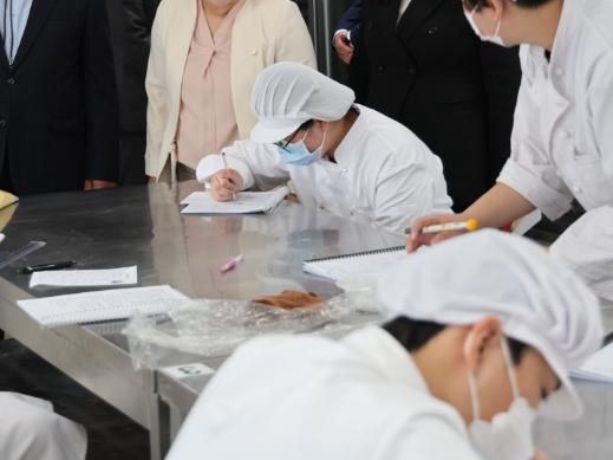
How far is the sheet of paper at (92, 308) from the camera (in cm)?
245.3
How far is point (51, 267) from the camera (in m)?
2.79
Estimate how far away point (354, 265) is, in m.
2.64
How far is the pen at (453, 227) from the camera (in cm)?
252.9
